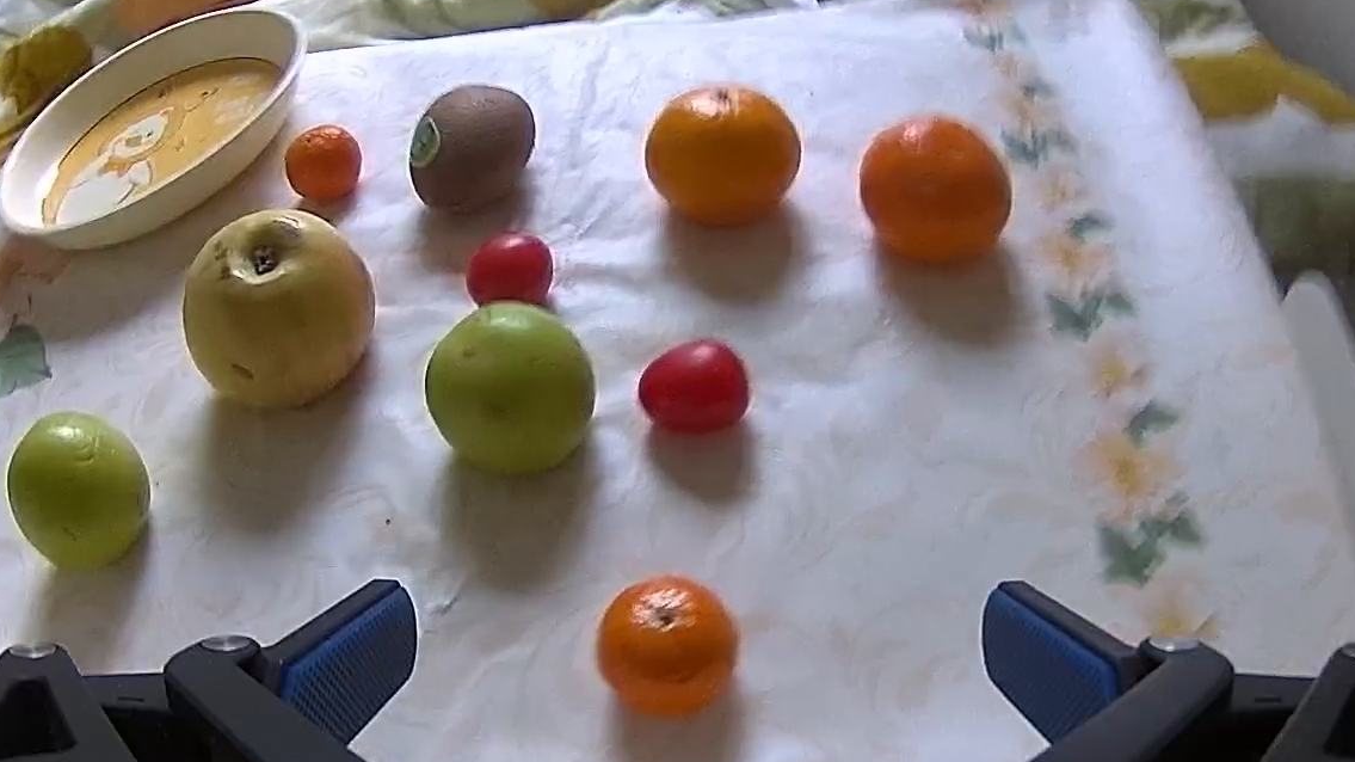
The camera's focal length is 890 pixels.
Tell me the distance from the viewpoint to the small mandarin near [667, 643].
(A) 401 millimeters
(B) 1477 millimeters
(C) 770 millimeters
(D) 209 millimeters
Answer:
(D)
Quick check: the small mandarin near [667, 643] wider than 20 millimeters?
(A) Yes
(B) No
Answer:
(A)
